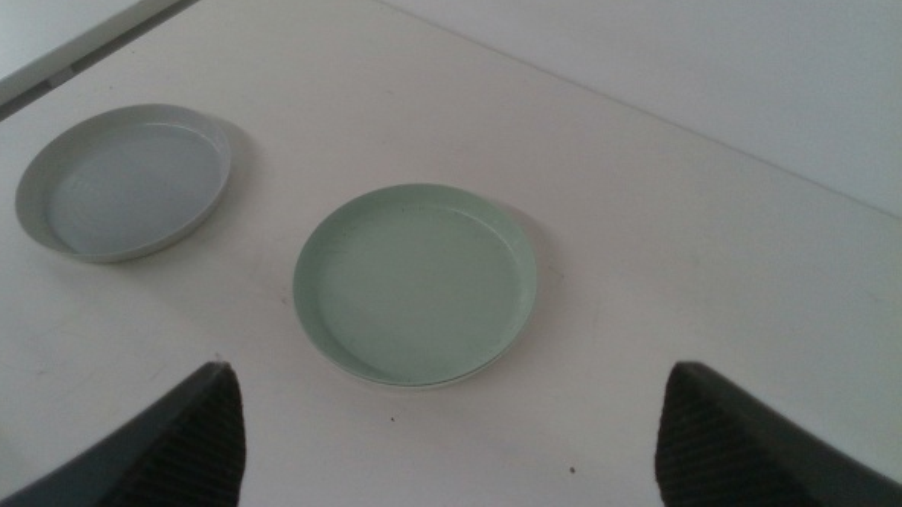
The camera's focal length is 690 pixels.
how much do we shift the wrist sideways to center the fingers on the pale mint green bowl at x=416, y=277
That's 0.007 m left.
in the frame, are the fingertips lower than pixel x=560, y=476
No.
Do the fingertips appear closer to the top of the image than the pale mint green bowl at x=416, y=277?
No.
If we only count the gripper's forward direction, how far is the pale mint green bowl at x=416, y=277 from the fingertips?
I'd say 0.399 m.
